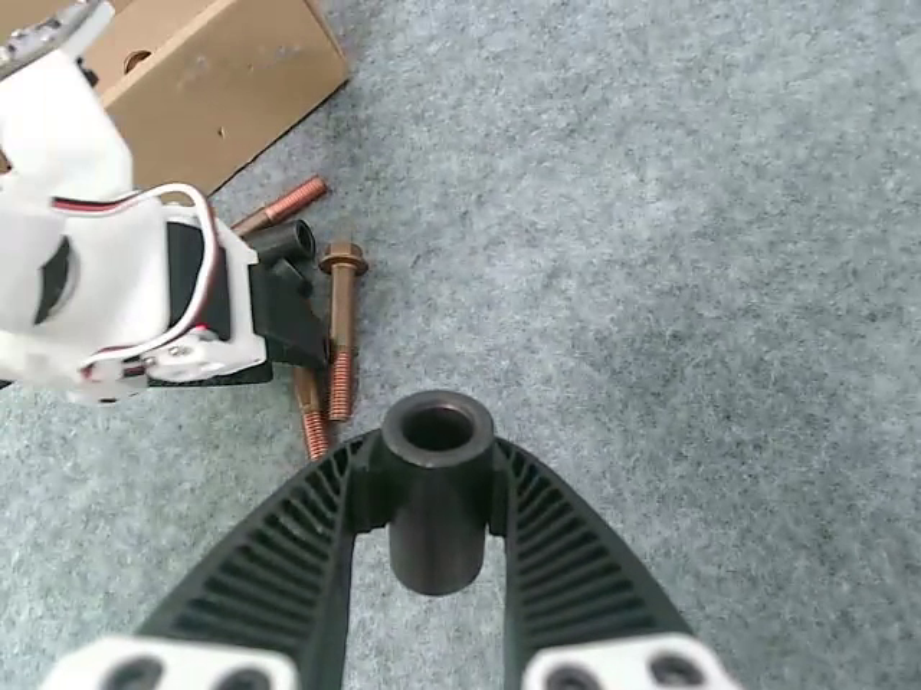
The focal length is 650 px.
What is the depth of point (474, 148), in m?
0.289
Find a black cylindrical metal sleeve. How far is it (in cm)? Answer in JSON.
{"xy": [285, 240], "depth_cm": 28.1}
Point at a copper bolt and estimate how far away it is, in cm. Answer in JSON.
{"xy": [343, 262], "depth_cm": 27.1}
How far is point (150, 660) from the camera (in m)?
0.071
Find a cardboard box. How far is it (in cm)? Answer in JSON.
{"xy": [235, 71], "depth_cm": 28.7}
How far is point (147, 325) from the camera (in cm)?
16.7
